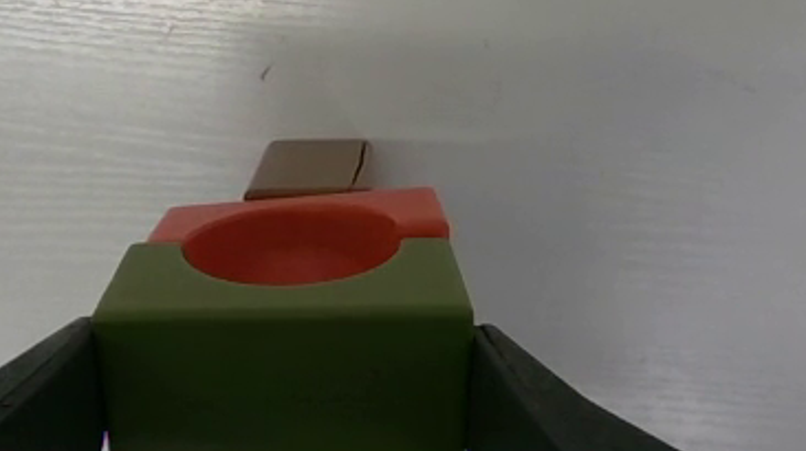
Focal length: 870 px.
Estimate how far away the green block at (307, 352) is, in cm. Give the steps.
True size: about 5.8 cm
Opposite edges: (98, 356), (468, 350)
Apparent size = sqrt((468 - 98)^2 + (356 - 350)^2) = 370 px
Depth = focal length * true size / apparent size = 870 * 5.8 / 370 = 13.6 cm
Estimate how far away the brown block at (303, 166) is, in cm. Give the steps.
True size: about 2.8 cm
Opposite edges: (256, 170), (364, 162)
Apparent size = sqrt((364 - 256)^2 + (170 - 162)^2) = 108 px
Depth = focal length * true size / apparent size = 870 * 2.8 / 108 = 22.6 cm
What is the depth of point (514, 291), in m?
0.258
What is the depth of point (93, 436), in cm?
13.5
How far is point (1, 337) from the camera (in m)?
0.270
